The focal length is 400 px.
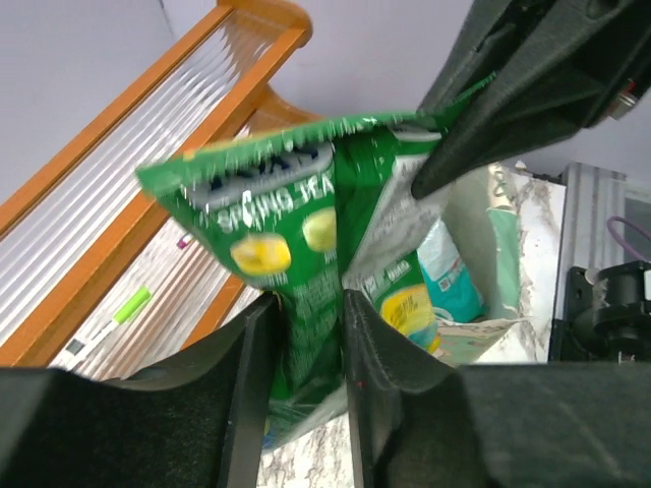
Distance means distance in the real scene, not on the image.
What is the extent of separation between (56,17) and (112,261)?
1.481 feet

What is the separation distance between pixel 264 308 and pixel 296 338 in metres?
0.01

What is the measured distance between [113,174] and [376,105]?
0.52 m

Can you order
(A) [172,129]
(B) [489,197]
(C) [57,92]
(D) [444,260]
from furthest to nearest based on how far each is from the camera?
(C) [57,92] > (D) [444,260] > (B) [489,197] > (A) [172,129]

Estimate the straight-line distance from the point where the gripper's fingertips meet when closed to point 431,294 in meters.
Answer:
0.31

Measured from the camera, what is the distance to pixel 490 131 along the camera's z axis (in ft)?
0.48

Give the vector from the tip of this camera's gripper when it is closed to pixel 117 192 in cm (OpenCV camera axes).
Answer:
(-15.7, -6.2, 15.7)

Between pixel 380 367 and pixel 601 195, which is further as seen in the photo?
pixel 601 195

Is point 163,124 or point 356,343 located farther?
point 163,124

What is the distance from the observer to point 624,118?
58.2 cm

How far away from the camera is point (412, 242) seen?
0.582 ft

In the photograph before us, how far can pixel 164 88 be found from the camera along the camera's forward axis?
0.36m

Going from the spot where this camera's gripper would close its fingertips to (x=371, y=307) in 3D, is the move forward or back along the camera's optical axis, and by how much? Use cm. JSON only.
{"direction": "back", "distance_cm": 2.6}

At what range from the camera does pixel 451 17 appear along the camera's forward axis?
54.8cm

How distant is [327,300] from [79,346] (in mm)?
358

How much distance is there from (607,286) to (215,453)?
0.51 metres

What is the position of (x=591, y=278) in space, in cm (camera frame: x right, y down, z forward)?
(37.9, 4.1, 57.0)

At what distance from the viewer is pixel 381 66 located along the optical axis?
64.9cm

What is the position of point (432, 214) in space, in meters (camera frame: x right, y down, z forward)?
(0.046, -0.016, 0.176)

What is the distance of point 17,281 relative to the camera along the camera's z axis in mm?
273

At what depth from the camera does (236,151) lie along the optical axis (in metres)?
0.10

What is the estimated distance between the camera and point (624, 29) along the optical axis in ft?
0.43

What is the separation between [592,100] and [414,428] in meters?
0.16

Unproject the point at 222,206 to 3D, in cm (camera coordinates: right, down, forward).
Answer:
(-2.7, -1.1, 10.2)

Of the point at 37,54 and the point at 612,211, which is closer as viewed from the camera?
the point at 37,54

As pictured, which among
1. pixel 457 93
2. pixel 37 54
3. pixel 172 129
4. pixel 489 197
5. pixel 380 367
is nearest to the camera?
pixel 380 367

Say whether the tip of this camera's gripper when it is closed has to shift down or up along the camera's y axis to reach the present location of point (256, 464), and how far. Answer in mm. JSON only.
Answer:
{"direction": "down", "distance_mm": 37}
